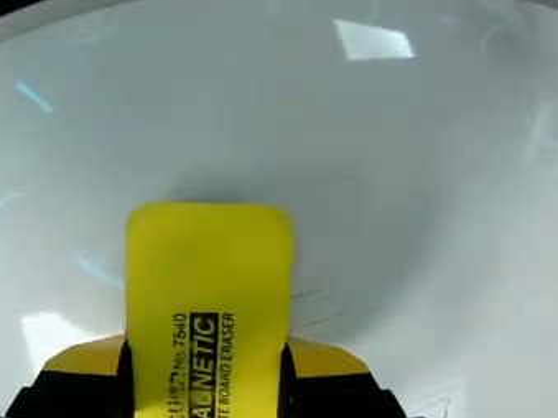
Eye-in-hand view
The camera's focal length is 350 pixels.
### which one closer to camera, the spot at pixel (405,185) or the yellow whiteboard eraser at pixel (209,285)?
yellow whiteboard eraser at pixel (209,285)

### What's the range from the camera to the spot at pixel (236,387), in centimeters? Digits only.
8.7

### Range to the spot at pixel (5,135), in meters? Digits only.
0.109

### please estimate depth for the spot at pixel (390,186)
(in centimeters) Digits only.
14.0

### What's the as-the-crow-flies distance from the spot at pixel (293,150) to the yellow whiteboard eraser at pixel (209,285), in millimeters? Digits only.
65

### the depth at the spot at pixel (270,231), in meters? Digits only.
0.095

